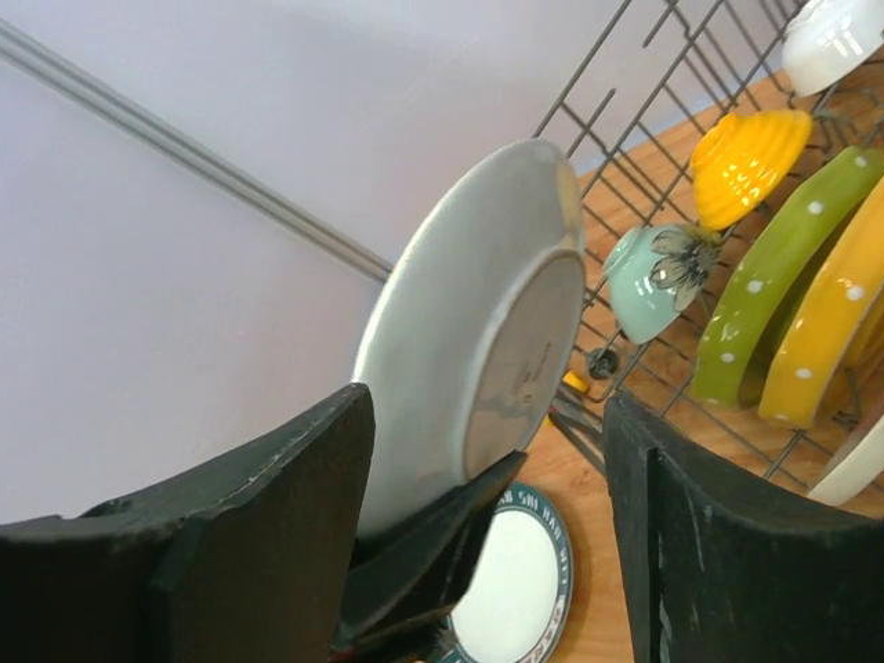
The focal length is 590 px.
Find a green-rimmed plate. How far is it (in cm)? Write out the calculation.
Location: (776, 268)
Endpoints: (708, 401), (852, 146)
Span in the image = √((852 − 708)² + (401 − 146)²) = 293 px
Real span ≈ 16.8 cm
Depth = focal length × real span / span in the image = 590 × 16.8 / 293 = 33.8 cm
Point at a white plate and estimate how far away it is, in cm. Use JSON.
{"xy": [468, 339], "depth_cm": 23.3}
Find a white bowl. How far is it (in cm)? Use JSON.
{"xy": [834, 37], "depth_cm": 47.7}
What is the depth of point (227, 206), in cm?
89.9
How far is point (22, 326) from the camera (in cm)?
67.3
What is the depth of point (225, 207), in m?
0.896
